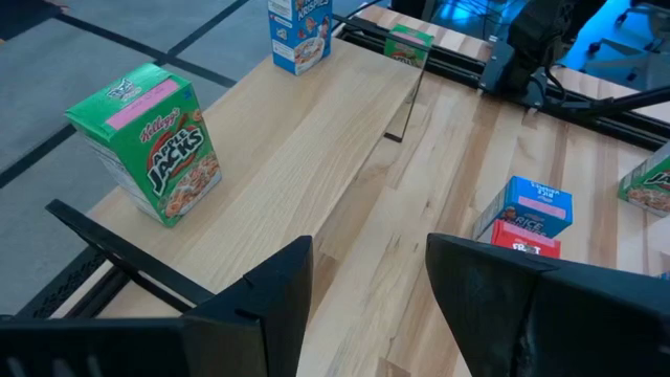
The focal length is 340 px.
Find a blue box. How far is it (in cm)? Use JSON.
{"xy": [300, 17], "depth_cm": 39.1}
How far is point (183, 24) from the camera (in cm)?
220.0
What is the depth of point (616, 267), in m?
0.50
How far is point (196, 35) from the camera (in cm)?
215.0
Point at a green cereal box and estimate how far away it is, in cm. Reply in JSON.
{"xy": [138, 119], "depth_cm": 22.4}
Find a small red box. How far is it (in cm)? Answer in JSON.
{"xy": [510, 236], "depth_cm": 37.0}
